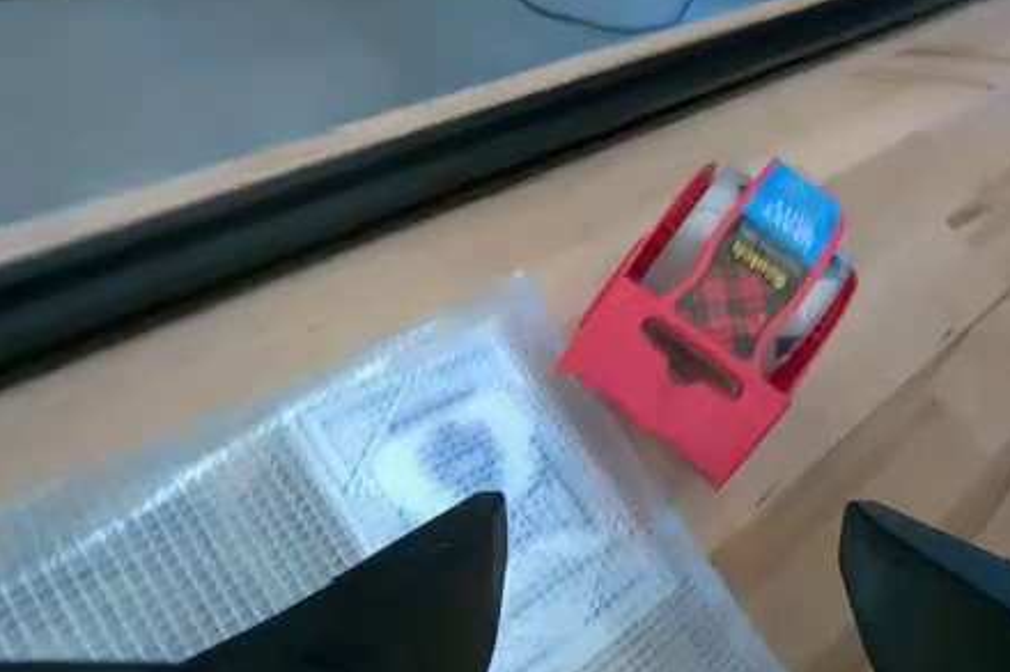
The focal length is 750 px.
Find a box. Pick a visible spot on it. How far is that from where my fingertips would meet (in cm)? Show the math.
Where the fingertips would meet: pixel (658, 533), depth ~ 11.0 cm
Box: pixel (682, 354), depth ~ 20.0 cm
Ahead = object depth - fingertip depth = 20.0 - 11.0 = 9.0 cm
Right of the fingertips ~ 1.5 cm
Down from the fingertips ~ -3.2 cm
Total distance = sqrt(ahead**2 + right**2 + down**2) = sqrt(9.0**2 + 1.5**2 + (-3.2)**2) = 9.7 cm
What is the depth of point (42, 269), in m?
0.178
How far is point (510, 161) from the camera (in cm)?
25.3
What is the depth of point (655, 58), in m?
0.296
